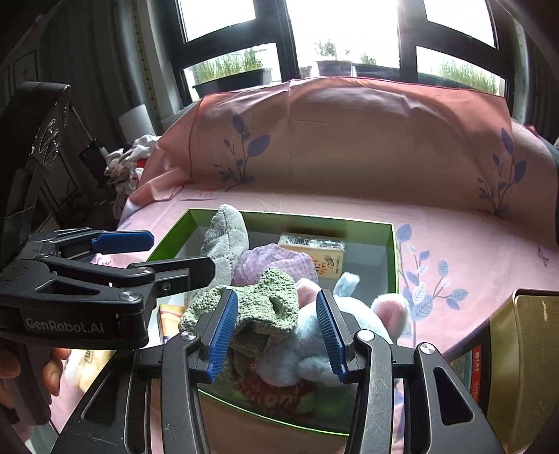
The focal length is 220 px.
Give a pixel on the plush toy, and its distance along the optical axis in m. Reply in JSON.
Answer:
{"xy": [310, 345], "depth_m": 0.117}

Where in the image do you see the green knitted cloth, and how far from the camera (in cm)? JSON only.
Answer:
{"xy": [265, 300], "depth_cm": 12.9}

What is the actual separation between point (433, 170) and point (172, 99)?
132.2cm

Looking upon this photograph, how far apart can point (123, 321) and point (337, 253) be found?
20.3 cm

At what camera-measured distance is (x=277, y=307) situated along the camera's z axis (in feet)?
0.427

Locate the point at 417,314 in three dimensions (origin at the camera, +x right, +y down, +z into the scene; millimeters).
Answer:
(161, 87, 201)

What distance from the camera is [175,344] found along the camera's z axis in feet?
0.223

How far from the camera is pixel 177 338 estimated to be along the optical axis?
7.2 centimetres

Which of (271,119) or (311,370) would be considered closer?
(311,370)

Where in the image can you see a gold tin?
[520, 363]

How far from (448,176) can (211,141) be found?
532 mm

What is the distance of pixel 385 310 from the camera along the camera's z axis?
0.122m

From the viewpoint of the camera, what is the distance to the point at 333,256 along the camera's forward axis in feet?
0.731

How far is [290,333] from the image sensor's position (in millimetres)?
121

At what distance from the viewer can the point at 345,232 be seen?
0.237 metres

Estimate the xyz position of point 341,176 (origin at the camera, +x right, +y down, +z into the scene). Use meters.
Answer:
(0.126, -0.124, 0.402)

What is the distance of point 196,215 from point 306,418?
0.285 m

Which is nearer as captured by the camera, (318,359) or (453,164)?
(318,359)

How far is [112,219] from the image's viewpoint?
4.435 feet

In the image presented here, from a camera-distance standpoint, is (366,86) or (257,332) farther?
(366,86)
